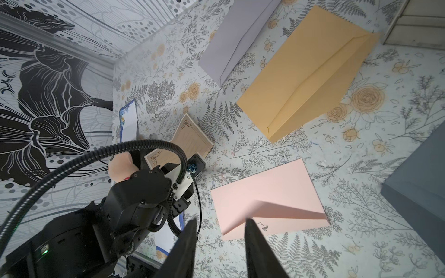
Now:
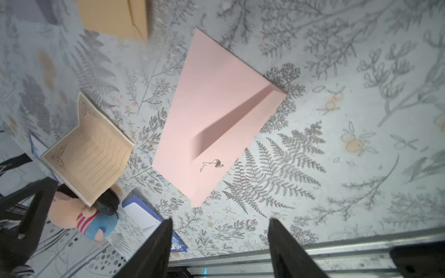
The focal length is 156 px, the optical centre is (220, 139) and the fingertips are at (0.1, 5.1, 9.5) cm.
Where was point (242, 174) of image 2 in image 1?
[272, 244]
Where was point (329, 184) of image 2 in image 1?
out of view
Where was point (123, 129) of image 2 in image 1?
[210, 156]
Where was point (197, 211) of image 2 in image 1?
[218, 242]
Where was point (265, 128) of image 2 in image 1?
[306, 231]
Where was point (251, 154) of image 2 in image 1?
[288, 238]
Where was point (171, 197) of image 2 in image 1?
[206, 218]
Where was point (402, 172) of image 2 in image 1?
out of view
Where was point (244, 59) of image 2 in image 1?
[317, 191]
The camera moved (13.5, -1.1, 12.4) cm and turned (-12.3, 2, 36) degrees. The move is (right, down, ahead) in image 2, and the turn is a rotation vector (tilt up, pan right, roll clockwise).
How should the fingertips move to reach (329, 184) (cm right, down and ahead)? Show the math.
Same point in image 1: out of view, so can't triangulate
Depth ~ 16.9 cm
Right of the camera ~ 11.9 cm
Down from the camera ~ 4.6 cm
From the fingertips = (right, down, depth) - fingertips = (11.9, 4.6, 16.9) - (0.1, 5.1, 9.5) = (11.8, -0.5, 7.4) cm
Would closing now pinch that exact spot? no
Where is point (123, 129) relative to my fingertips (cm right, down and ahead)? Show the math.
Same point in image 1: (210, 156)
Lens distortion: small
With the camera's turn undone = (210, 156) rotated by (12.3, -2, -36) degrees = (207, 129)
Disparity in x = 207 - 123 = 84 px
Pixels from centre = 207 - 220 = -13 px
Depth = (focal length * move right - pixels from centre * move ahead) / disparity = (156 * 13.5 - (-13) * 12.4) / 84 = (2106 - (-161.2)) / 84 = 2267.2 / 84 = 27.0 cm
Right of the camera = (x - centre x) * depth / focal length = (123 - 220) * 27.0 / 156 = -16.8 cm
Down from the camera = (y - centre y) * depth / focal length = (129 - 139) * 27.0 / 156 = -1.7 cm
From the fingertips = (right, down, depth) - fingertips = (-16.8, -1.7, 27.0) - (0.1, 5.1, 9.5) = (-16.9, -6.8, 17.5) cm
Would closing now pinch that exact spot? no
